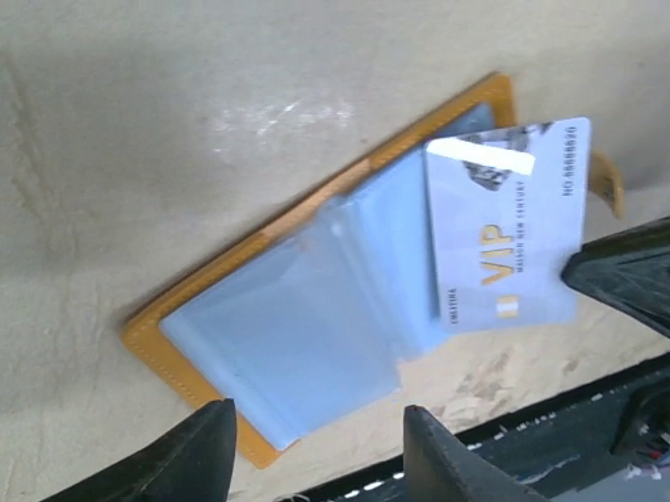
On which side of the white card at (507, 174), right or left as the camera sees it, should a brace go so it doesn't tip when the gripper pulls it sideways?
left
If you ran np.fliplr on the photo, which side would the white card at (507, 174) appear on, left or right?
left
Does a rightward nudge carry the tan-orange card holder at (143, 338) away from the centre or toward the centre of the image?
toward the centre
